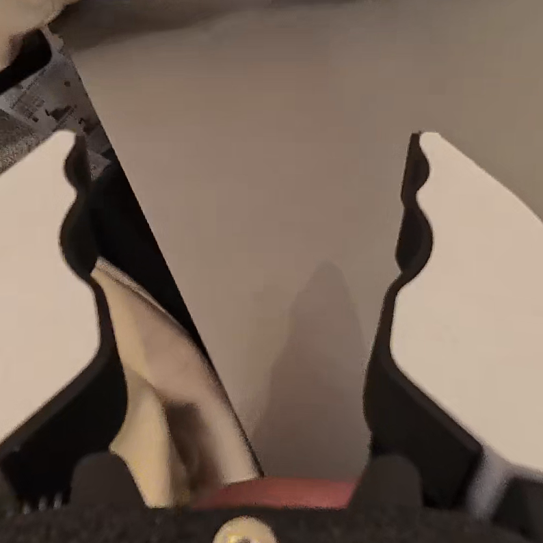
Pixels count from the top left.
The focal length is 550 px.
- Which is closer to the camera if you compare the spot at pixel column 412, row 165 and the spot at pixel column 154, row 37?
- the spot at pixel column 412, row 165
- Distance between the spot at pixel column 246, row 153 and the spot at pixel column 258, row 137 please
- 0.010 m
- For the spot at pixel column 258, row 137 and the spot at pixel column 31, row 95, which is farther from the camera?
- the spot at pixel column 31, row 95
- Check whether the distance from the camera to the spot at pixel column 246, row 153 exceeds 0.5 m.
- no
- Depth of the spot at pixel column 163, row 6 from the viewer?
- 0.293 m
